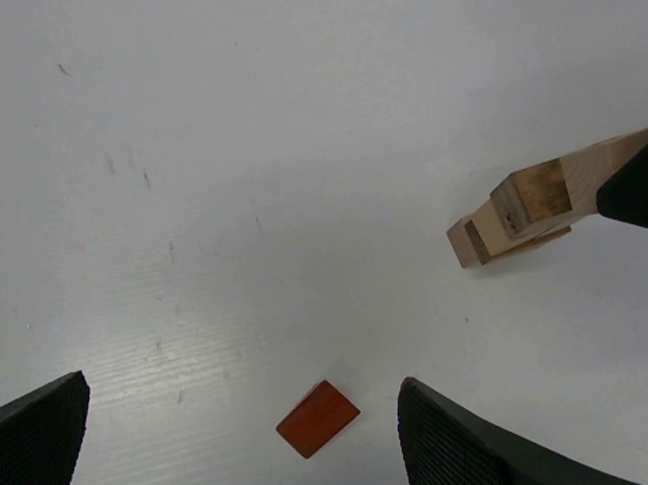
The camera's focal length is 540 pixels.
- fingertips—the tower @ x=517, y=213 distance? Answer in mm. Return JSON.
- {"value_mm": 217}
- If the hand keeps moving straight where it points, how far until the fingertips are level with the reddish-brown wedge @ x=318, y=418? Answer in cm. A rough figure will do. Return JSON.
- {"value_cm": 9}
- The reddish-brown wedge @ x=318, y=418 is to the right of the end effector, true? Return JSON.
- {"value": true}
